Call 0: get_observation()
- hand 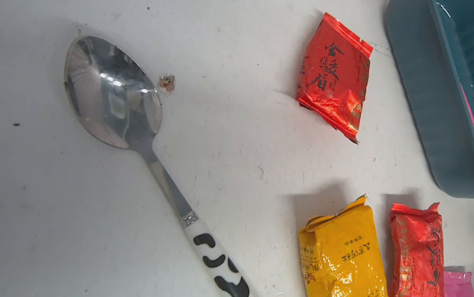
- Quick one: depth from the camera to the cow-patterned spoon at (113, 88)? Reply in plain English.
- Looking through the camera, the cow-patterned spoon at (113, 88) is about 15.8 centimetres away.
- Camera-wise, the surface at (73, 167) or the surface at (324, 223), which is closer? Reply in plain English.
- Between the surface at (73, 167) and the surface at (324, 223), the one that comes first in depth is the surface at (73, 167).
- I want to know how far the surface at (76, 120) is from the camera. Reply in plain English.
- The distance from the camera to the surface at (76, 120) is 16.8 centimetres.
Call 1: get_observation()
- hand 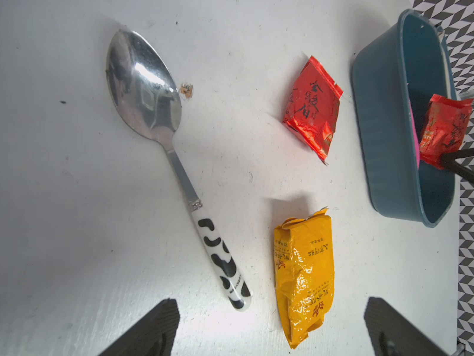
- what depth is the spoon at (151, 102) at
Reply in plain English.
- Looking through the camera, the spoon at (151, 102) is about 12.1 centimetres away.
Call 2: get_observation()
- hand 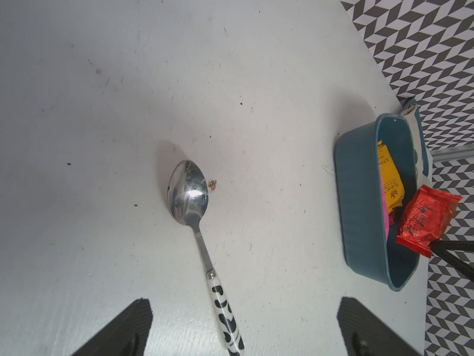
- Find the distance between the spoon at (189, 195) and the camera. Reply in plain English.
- The spoon at (189, 195) appears at a camera distance of 15.3 centimetres.
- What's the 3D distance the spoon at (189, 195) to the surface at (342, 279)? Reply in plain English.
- From the spoon at (189, 195) to the surface at (342, 279) it is 31.1 centimetres.
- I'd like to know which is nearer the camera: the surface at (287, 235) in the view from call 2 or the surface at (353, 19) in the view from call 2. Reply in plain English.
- Weighing the surface at (287, 235) in the view from call 2 against the surface at (353, 19) in the view from call 2 for camera distance, the nearer is the surface at (287, 235) in the view from call 2.
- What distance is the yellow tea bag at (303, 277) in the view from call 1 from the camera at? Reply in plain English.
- The yellow tea bag at (303, 277) in the view from call 1 appears at a camera distance of 16.4 centimetres.
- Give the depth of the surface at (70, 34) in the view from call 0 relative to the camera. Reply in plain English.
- The camera sees the surface at (70, 34) in the view from call 0 at a depth of 17.2 centimetres.
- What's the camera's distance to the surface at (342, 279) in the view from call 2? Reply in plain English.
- The distance from the camera to the surface at (342, 279) in the view from call 2 comes out to 33.5 centimetres.
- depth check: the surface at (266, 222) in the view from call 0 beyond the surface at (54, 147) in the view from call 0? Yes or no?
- yes
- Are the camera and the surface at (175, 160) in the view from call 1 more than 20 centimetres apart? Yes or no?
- no
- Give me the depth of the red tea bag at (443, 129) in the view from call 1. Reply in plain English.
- From where the picture was taken, the red tea bag at (443, 129) in the view from call 1 is about 27.0 centimetres away.
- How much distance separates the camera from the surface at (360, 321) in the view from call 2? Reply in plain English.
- Looking through the camera, the surface at (360, 321) in the view from call 2 is about 7.2 centimetres away.
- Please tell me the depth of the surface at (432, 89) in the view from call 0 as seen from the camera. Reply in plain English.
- The camera sees the surface at (432, 89) in the view from call 0 at a depth of 24.0 centimetres.
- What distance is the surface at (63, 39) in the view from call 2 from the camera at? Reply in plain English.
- The distance from the camera to the surface at (63, 39) in the view from call 2 is 12.5 centimetres.
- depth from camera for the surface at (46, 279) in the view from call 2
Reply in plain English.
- Measured from the camera, the surface at (46, 279) in the view from call 2 is 11.1 centimetres away.
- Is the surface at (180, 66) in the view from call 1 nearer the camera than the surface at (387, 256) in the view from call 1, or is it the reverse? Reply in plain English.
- Comparing the surface at (180, 66) in the view from call 1 with the surface at (387, 256) in the view from call 1, the nearer to the camera is the surface at (180, 66) in the view from call 1.
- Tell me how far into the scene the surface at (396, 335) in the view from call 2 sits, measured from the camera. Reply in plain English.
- The camera is separated from the surface at (396, 335) in the view from call 2 by 6.5 centimetres.
